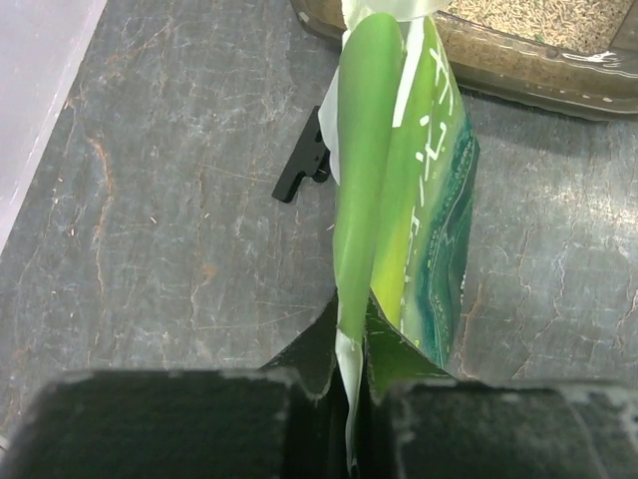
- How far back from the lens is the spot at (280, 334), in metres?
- about 0.423 metres
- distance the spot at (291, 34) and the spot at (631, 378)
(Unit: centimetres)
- about 45.1 centimetres
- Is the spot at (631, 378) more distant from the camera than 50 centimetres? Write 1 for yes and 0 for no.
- 0
